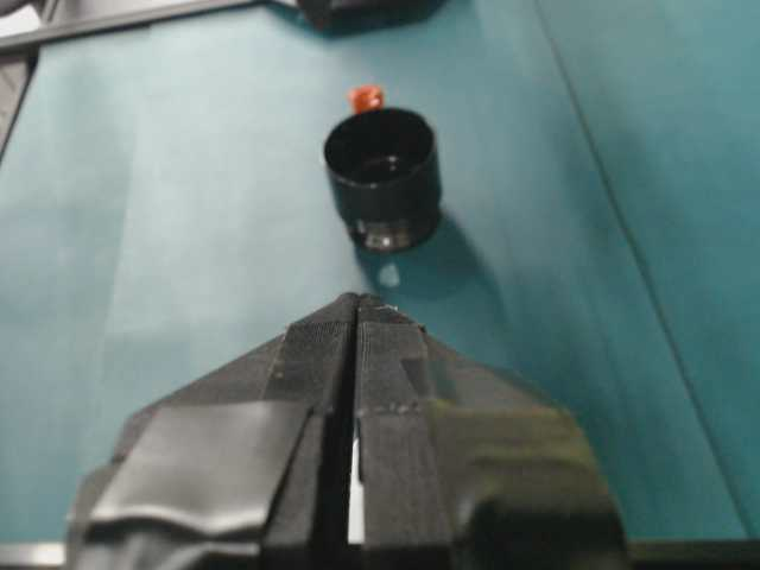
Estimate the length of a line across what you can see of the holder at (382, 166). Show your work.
Actual span ≈ 6.6 cm
Edges: (328, 175), (438, 161)
Apparent span = √((438 − 328)² + (175 − 161)²) = 111 px
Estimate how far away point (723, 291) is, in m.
0.434
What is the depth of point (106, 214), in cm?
55.0
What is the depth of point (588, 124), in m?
0.541
